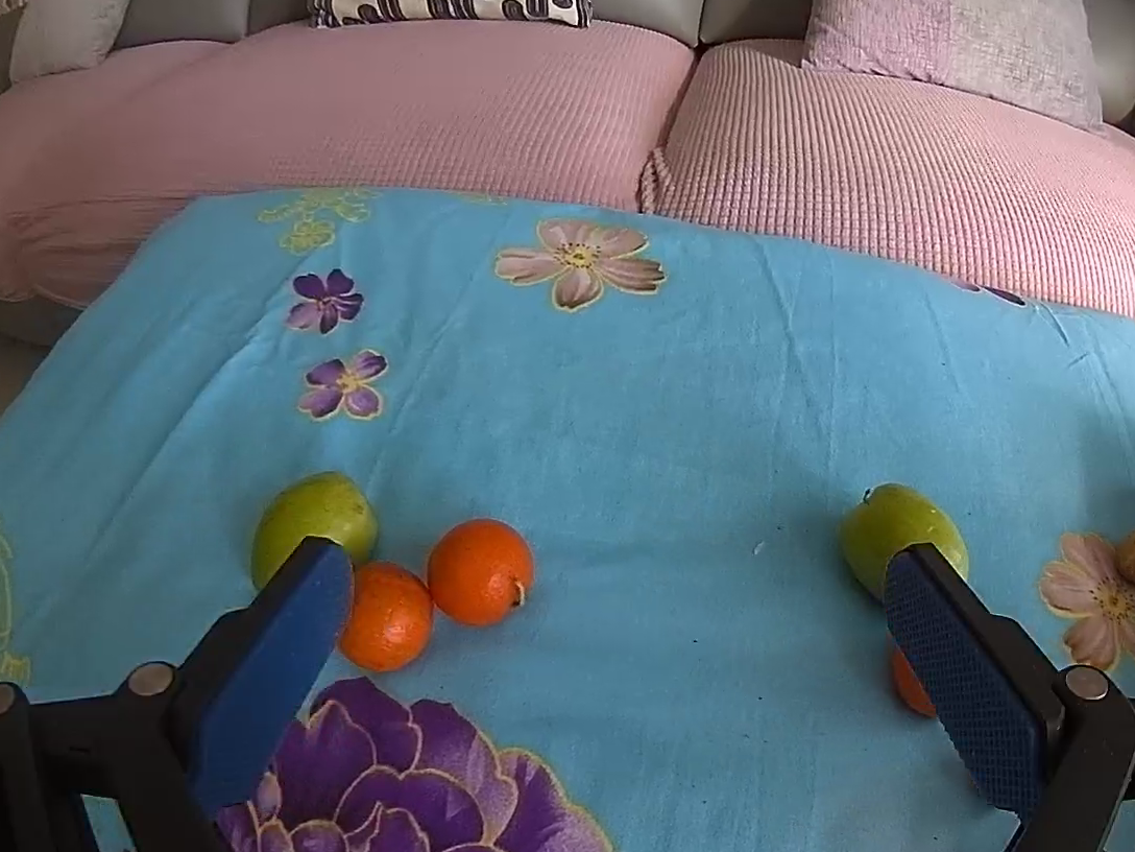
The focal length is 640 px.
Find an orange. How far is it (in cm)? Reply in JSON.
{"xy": [483, 564], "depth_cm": 18.8}
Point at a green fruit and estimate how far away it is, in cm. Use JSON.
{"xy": [320, 506], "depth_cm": 19.6}
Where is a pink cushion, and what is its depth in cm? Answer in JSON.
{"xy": [964, 186], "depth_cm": 44.3}
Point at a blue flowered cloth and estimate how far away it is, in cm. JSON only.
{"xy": [674, 766], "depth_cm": 16.3}
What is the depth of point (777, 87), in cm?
59.4
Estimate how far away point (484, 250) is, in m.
0.345
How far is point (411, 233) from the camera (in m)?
0.351
